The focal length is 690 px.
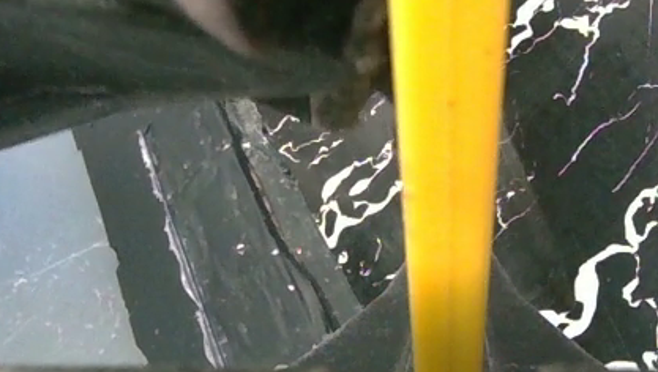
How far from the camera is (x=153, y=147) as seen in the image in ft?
1.751

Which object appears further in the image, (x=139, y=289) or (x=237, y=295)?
(x=139, y=289)

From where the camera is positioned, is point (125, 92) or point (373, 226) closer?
point (125, 92)

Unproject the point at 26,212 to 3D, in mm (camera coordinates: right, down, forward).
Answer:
(-238, 20, 605)

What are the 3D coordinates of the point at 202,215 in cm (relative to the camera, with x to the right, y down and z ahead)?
(-8.1, 1.9, 48.0)

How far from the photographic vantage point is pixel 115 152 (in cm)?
55.8

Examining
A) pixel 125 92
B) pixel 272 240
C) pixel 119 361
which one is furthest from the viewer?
pixel 119 361

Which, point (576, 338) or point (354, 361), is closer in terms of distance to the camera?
point (354, 361)

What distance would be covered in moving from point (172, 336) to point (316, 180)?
136 millimetres

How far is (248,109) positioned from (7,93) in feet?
1.338

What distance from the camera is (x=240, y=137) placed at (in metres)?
0.482

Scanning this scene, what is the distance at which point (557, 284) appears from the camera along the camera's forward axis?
316 mm

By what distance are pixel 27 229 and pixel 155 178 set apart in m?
0.142

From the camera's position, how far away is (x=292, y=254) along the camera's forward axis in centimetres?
42.3

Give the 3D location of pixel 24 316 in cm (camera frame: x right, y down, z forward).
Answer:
(-22.1, 9.6, 56.2)

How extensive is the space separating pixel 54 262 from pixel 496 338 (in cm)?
52.3

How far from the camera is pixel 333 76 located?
6.8 centimetres

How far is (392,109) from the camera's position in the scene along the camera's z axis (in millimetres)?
409

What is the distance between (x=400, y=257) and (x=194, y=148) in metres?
0.198

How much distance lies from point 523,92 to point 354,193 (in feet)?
0.379

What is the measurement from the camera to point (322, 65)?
0.064m

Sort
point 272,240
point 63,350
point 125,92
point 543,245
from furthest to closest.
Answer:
point 63,350, point 272,240, point 543,245, point 125,92

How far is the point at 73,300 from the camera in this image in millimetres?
532
